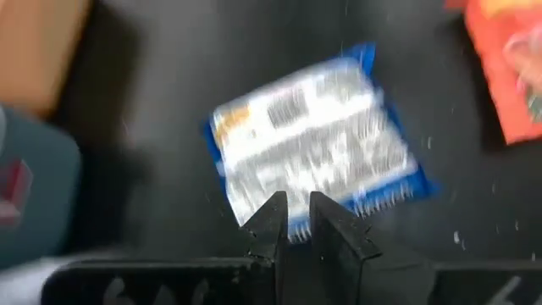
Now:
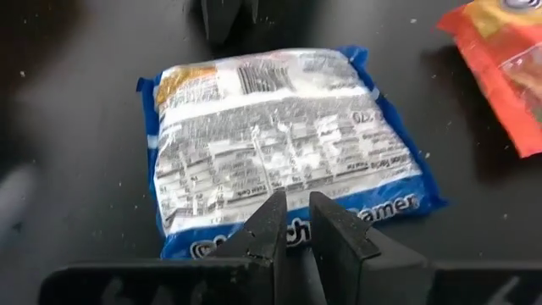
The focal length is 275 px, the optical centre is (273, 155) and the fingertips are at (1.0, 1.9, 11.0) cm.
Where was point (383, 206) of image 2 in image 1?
[384, 202]
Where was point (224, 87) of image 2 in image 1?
[259, 126]
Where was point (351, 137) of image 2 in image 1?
[358, 150]
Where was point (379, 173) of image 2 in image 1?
[381, 175]
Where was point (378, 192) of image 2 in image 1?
[381, 191]
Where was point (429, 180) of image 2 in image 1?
[423, 175]
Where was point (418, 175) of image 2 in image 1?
[413, 173]
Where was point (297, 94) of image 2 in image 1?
[313, 121]
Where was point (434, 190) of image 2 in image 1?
[425, 183]
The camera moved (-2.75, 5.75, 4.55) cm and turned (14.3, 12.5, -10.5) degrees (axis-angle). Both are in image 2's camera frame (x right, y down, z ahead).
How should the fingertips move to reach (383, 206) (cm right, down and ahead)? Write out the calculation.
Match in image 1: (384, 202)
Lens distortion: small
Corrected for the turn = (384, 202) rotated by (-14.3, -12.5, 10.5) degrees = (308, 287)
Disparity in y = 287 - 206 = 81 px
Pixels from centre = 287 - 155 = 132 px
Depth = (focal length * move down - pixels from centre * move ahead) / disparity = (275 * 5.75 - 132 * 4.55) / 81 = (1581.25 - 600.6) / 81 = 980.65 / 81 = 12.1 cm
Right of the camera = (x - centre x) * depth / focal length = (383 - 273) * 12.1 / 275 = 4.8 cm
Down from the camera = (y - centre y) * depth / focal length = (206 - 155) * 12.1 / 275 = 2.2 cm
From the fingertips = (right, down, depth) - fingertips = (4.8, 2.2, 12.1) - (1.0, 1.9, 11.0) = (3.8, 0.3, 1.1) cm
Between the fingers? maybe
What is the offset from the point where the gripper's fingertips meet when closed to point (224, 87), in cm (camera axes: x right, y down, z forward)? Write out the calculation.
Match in image 1: (259, 126)
Lens distortion: small
Corrected for the turn = (259, 126) rotated by (-14.3, -12.5, 10.5) degrees = (196, 187)
Disparity in y = 187 - 87 = 100 px
Pixels from centre = 187 - 155 = 32 px
Depth = (focal length * move down - pixels from centre * move ahead) / disparity = (275 * 5.75 - 32 * 4.55) / 100 = (1581.25 - 145.6) / 100 = 1435.65 / 100 = 14.4 cm
Right of the camera = (x - centre x) * depth / focal length = (224 - 273) * 14.4 / 275 = -2.6 cm
Down from the camera = (y - centre y) * depth / focal length = (87 - 155) * 14.4 / 275 = -3.6 cm
From the fingertips = (right, down, depth) - fingertips = (-2.6, -3.6, 14.4) - (1.0, 1.9, 11.0) = (-3.6, -5.5, 3.4) cm
Between the fingers? no
